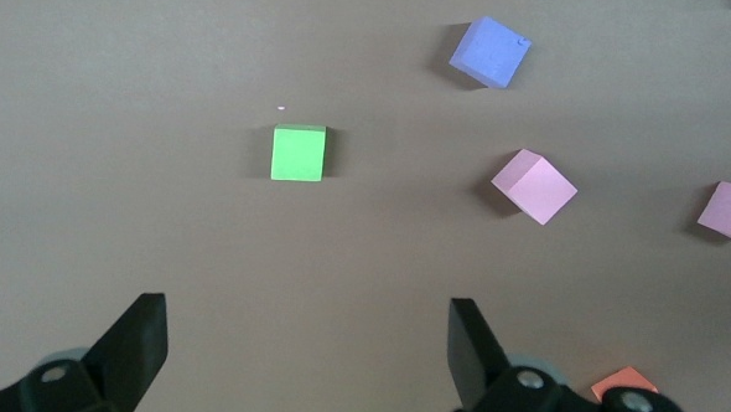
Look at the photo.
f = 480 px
wrist-cam gripper alignment to the green cube seen at (x=299, y=153) (mm; count right and down as positive) ... [-36, -13]
jaw tips to the green cube seen at (x=299, y=153) forward along the tool axis (mm) ... 400
